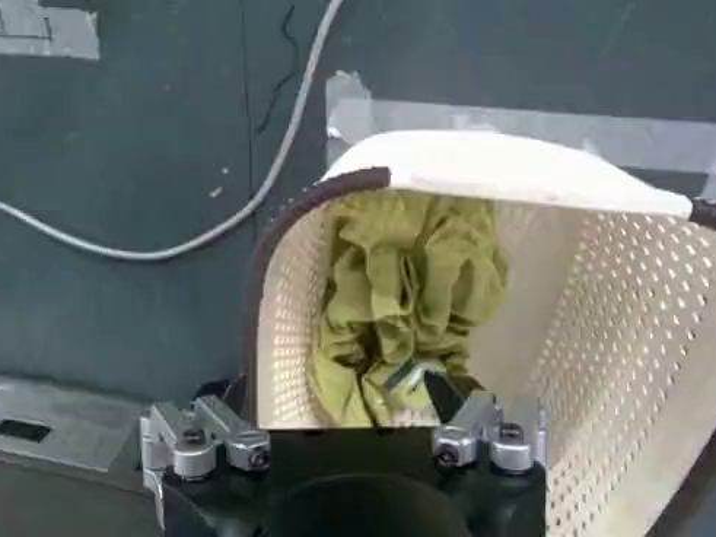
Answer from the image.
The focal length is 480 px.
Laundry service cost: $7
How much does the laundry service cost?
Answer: $7
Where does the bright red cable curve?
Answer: The cable is pale grey, not red; it curves across the upper left.
Looking at this photo, is the green clothes @ column 404, row 301 or the spot at column 136, row 377 farther from where the picture was taken? Reply in plain English.
Answer: The spot at column 136, row 377.
In this image, which is closer: the spot at column 706, row 263 or the spot at column 565, row 83? Reply in plain English.
Answer: I'd say the spot at column 706, row 263.
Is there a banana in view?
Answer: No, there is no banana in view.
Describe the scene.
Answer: A black gripper with silver metal joints reaches toward a cream basket with perforated sides and a dark rim. Crumpled olive-green fabric lies inside it. The basket sits on a dark grey surface with strips of tape and a pale cable.
Seen from the camera, which is farther off, the spot at column 133, row 323 or the basket @ column 637, row 315? Reply in plain English.
Answer: The spot at column 133, row 323 is deeper.
